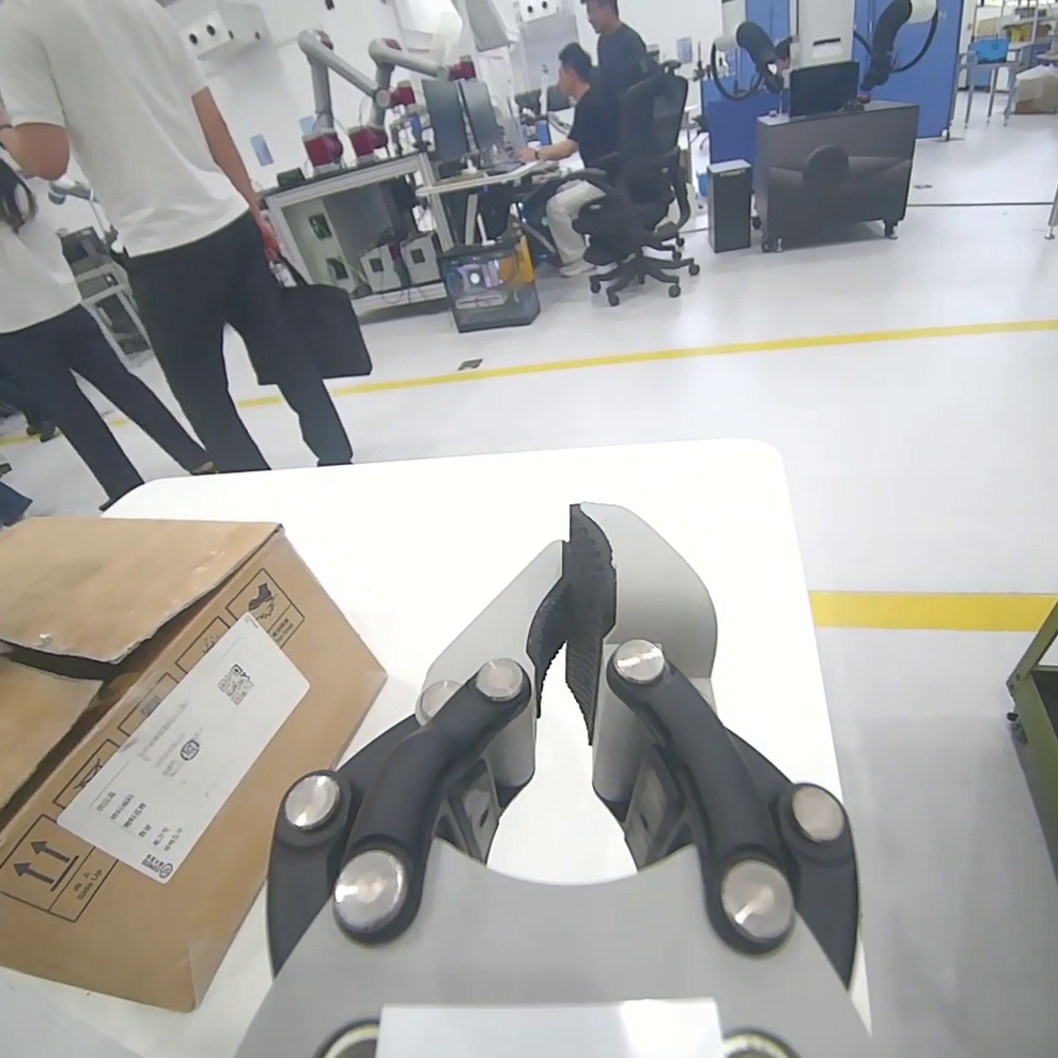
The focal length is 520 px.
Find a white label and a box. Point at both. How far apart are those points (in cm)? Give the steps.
White label: pixel (155, 797), depth ≈ 25.5 cm
Box: pixel (189, 664), depth ≈ 27.2 cm
Offset across the image ≈ 6.7 cm
Depth offset = 27.2 - 25.5 = 1.7 cm
Total distance = sqrt(offset across the image^2 + depth offset^2) = sqrt(6.7^2 + 1.7^2) = 6.9 cm
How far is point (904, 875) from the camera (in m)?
0.747
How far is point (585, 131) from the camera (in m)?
2.691
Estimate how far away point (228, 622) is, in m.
0.292
